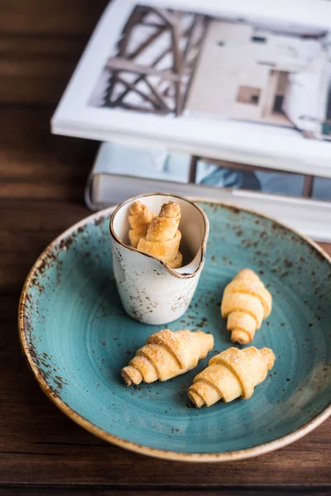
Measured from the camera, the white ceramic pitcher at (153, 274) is 0.573 m away.
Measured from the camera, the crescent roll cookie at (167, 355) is 0.565 m away.
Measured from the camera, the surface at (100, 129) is 0.703 m away.
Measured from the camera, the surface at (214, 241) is 0.681 m away.
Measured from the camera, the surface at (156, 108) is 0.733 m away.
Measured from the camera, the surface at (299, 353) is 0.600 m away.
